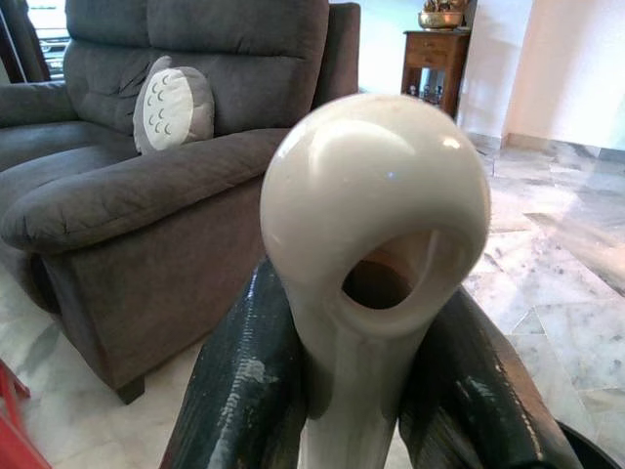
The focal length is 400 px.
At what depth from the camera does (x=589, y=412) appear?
909mm

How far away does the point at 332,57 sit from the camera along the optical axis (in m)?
1.053

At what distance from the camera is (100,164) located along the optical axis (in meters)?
1.102

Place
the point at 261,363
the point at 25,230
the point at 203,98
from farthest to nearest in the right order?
the point at 203,98, the point at 25,230, the point at 261,363

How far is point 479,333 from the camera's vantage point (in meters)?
0.064

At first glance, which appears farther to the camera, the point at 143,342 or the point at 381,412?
the point at 143,342

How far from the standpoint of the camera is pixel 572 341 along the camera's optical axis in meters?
1.097

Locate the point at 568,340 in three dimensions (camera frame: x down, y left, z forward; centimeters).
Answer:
(30.2, -70.2, 110.1)

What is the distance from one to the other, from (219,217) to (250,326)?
0.855 metres

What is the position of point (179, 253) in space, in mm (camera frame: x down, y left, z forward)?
(46, 294, 852)

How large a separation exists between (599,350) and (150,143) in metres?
1.319

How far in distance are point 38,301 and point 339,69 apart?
3.039ft

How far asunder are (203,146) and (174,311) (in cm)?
37.9

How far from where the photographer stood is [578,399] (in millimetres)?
939

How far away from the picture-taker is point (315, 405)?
0.074 metres

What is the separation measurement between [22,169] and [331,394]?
1.310 meters

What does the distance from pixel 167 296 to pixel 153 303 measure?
0.031 metres

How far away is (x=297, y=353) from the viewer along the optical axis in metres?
0.063

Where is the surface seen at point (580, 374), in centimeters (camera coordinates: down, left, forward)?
(36.1, -66.8, 100.1)

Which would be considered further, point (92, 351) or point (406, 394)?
point (92, 351)

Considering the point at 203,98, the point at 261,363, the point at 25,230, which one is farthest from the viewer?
the point at 203,98

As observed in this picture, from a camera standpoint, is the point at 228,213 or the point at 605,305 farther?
the point at 605,305

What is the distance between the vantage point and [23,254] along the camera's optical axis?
0.861 meters
